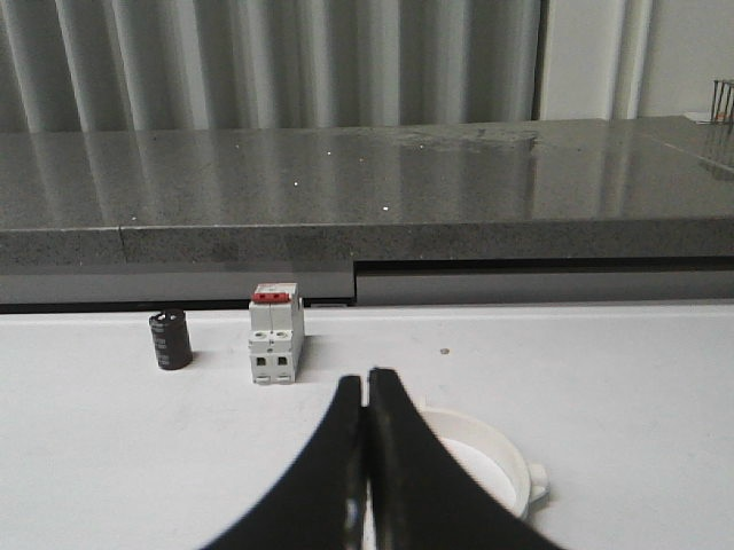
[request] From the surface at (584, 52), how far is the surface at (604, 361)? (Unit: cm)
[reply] About 75.2 cm apart.
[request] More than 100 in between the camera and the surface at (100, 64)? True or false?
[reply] False.
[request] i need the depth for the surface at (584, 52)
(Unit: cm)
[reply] I'd estimate 104.6 cm.
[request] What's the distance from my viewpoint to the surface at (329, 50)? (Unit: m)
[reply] Close to 1.063 m.
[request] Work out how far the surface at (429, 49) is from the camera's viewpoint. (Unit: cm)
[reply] That's 107.6 cm.
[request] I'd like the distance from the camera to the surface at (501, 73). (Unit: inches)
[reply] 42.5 in or so.
